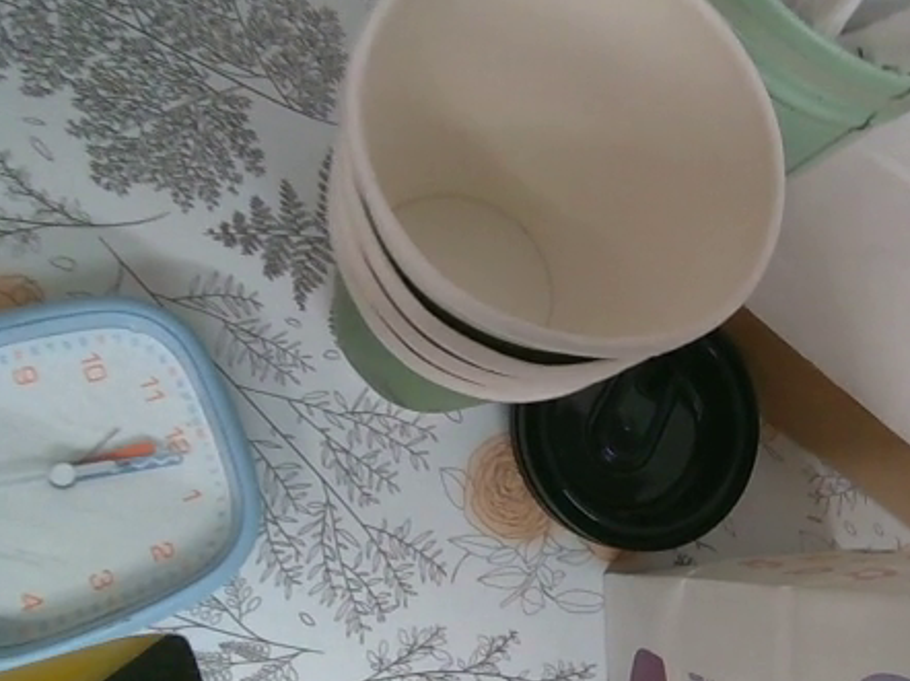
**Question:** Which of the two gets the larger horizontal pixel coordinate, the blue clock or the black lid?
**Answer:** the black lid

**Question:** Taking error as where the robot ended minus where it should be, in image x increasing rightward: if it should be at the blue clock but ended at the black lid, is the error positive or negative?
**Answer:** positive

